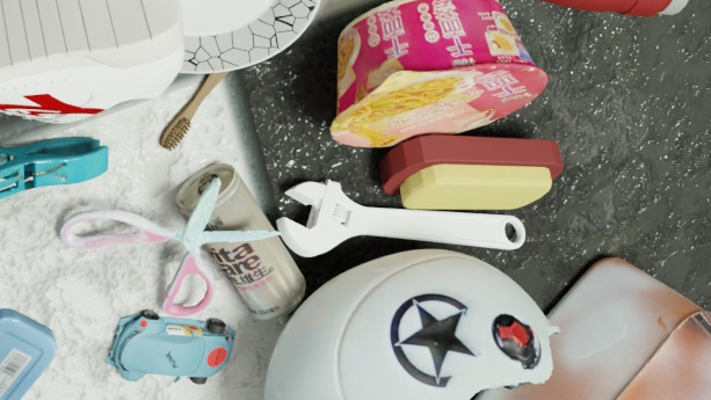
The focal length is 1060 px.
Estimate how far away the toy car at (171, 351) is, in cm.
89.3
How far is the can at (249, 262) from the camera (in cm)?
87.9
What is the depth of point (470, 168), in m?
0.934
